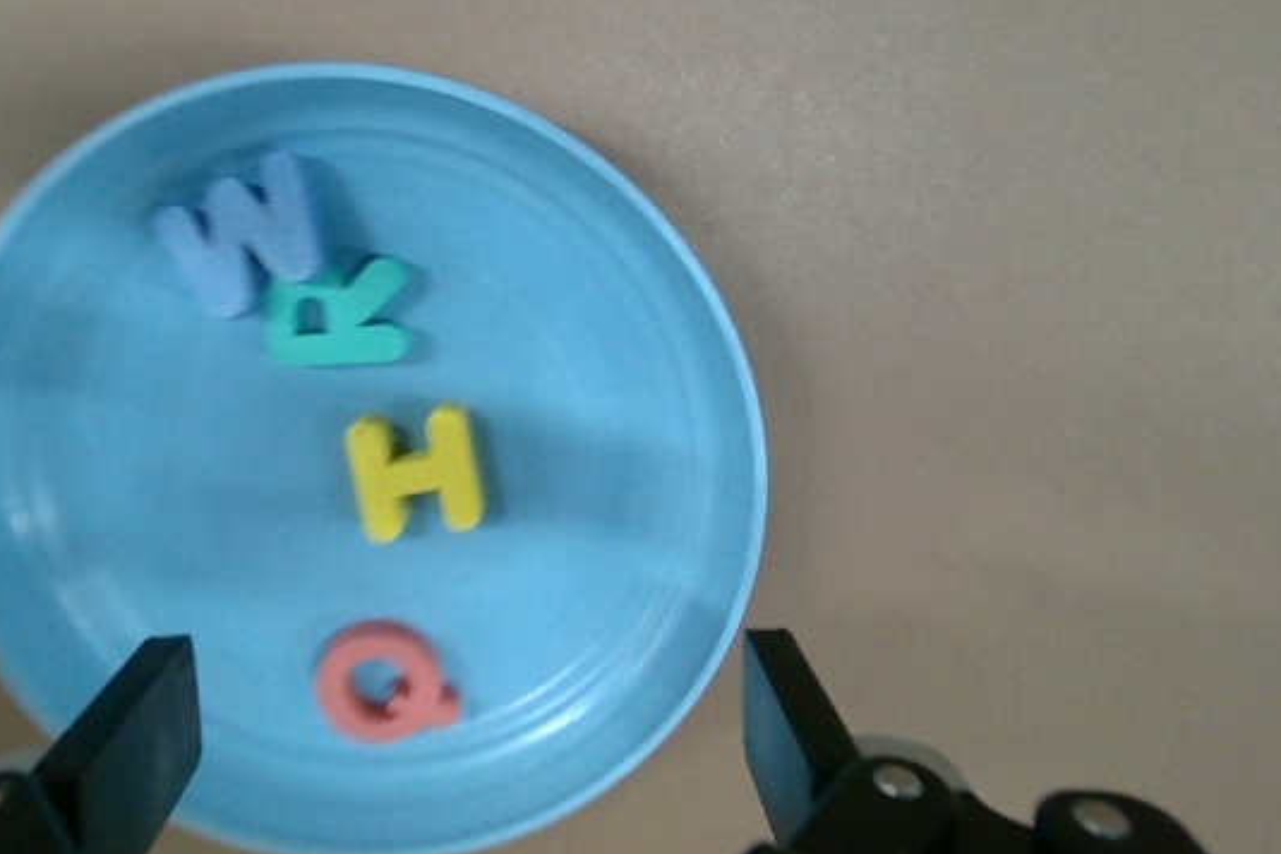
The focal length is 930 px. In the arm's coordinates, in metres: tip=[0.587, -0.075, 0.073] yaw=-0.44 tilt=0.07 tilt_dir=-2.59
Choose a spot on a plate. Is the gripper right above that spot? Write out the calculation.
Plate: at (97, 468)
Going straight down, the gripper lands at: (499, 487)
Error right in the image ≈ -0.103 m
Error up in the image ≈ 0.006 m
Image right, in the arm's axes = (cos(yaw), sin(yaw)) = (cos(-0.44), sin(-0.44)) = (0.905, -0.426)
Image up, in the arm's axes = (-sin(yaw), cos(yaw)) = (0.426, 0.905)
Move = error right × image right + error up × image up = -0.103 × (0.905, -0.426) + 0.006 × (0.426, 0.905) = (-0.091, 0.049) m
Target = tip + move = (0.587, -0.075) + (-0.091, 0.049) = (0.496, -0.026) m
Length of the move = √((-0.091)² + 0.049²) = 0.103 m
Lined up (within 0.02 m)? 0.103 ≥ 0.02, so no
